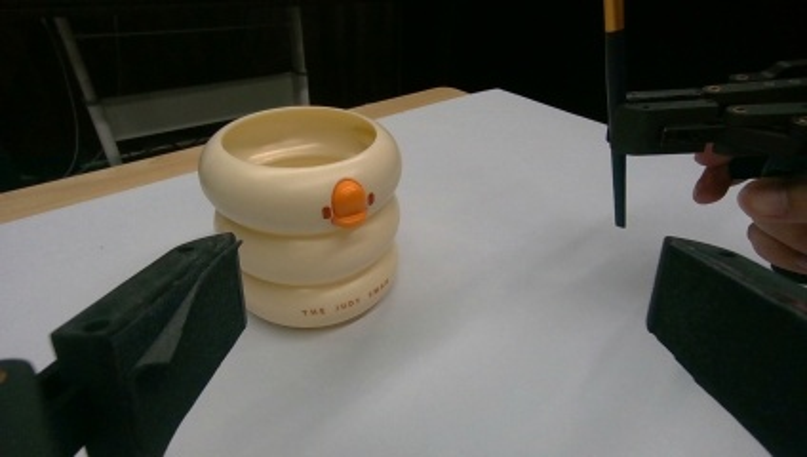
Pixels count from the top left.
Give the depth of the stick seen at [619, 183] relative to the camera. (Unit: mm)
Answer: 216
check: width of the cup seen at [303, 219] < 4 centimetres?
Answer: No.
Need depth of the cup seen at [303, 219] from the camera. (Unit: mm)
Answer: 185
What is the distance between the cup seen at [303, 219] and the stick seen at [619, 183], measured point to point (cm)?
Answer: 16.3
